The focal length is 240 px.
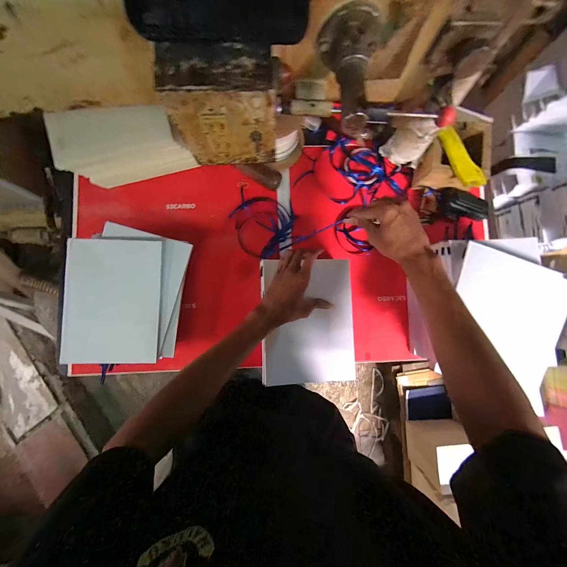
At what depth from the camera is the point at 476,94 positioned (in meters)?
1.251

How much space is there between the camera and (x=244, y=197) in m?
0.540

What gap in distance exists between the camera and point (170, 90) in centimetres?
24.3

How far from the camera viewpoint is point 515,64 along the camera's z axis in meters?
1.085

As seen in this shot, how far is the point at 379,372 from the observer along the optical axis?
127.3 cm

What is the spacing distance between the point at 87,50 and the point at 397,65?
15.62 inches

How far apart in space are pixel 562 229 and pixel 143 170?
1.566m

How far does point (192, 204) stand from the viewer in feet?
1.800

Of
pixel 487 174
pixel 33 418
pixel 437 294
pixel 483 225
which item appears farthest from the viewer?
pixel 33 418

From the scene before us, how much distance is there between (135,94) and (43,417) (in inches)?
57.42

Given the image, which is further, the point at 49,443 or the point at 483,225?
the point at 49,443

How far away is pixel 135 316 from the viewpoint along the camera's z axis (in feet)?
1.892

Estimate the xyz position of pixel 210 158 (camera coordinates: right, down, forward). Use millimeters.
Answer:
(-107, -184, 356)

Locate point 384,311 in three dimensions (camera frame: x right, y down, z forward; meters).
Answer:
(0.227, 0.064, 0.544)

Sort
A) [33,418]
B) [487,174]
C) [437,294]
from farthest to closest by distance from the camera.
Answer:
1. [33,418]
2. [487,174]
3. [437,294]

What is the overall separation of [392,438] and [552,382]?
2.386 feet

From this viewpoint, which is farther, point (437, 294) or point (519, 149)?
point (519, 149)

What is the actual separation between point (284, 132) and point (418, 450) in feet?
4.346

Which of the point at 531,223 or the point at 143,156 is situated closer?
the point at 143,156

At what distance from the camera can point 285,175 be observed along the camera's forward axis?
1.822 ft

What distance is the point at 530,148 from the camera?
1100mm

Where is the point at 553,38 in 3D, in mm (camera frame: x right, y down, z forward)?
(1058, -960, 952)

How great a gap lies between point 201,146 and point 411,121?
0.378 metres
